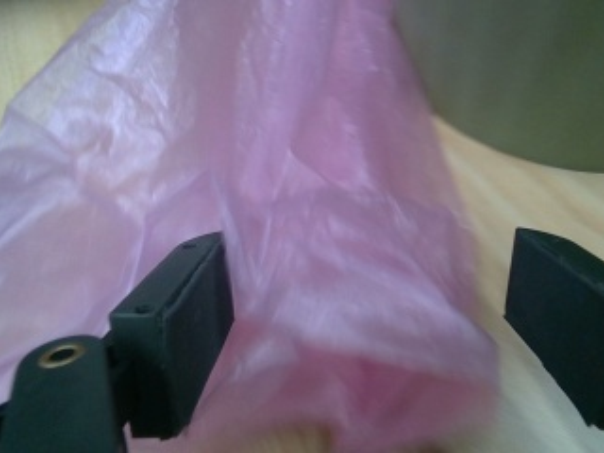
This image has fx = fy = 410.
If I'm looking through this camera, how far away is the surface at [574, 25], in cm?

11.0 centimeters.

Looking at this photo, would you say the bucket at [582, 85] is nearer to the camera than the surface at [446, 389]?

No.

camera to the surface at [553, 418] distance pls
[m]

0.106 meters.

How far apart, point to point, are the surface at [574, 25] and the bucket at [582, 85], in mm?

21 millimeters.

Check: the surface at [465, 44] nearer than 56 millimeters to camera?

No.

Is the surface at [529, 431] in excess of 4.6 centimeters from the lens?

Yes.

